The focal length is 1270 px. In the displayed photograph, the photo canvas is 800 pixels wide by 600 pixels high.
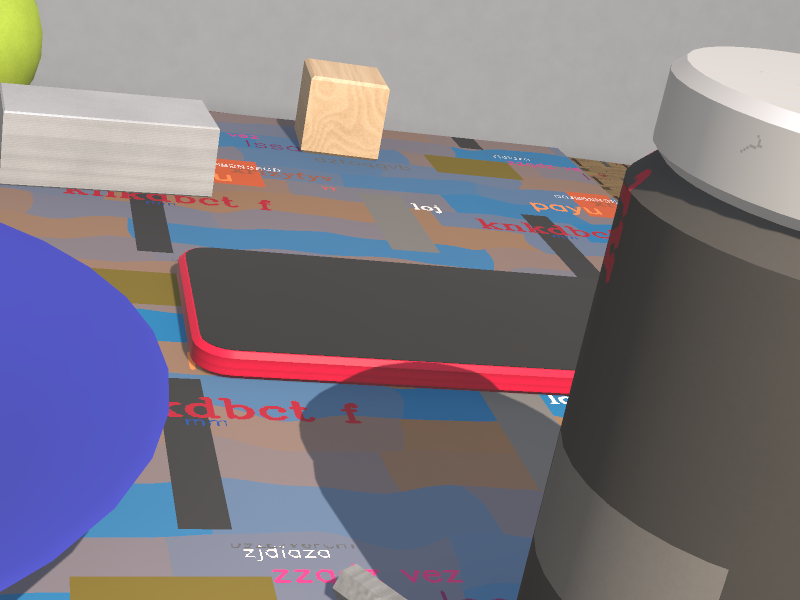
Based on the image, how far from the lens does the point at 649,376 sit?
18.6cm

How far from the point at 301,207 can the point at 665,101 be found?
0.972 ft

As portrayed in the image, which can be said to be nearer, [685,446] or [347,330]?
[685,446]

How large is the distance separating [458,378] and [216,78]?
11.946ft

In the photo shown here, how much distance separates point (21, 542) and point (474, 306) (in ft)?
0.645

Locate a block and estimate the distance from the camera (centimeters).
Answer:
[341, 109], 53.7 centimeters

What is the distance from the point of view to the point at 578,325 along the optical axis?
39.7 centimetres

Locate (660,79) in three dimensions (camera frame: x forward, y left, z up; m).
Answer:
(4.106, -0.839, 0.710)

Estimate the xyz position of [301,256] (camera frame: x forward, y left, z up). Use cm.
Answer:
(40.9, 3.2, 1.4)

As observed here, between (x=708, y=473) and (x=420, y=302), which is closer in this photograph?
(x=708, y=473)

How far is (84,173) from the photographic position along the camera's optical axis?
45.1 cm

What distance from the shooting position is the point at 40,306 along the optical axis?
1.057ft

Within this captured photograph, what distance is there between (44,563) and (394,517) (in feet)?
0.316

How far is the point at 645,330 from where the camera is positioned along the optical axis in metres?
0.187

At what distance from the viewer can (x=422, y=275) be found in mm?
413

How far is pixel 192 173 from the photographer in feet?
1.521

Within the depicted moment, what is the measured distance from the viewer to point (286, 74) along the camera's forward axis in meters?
3.911

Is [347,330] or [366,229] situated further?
[366,229]
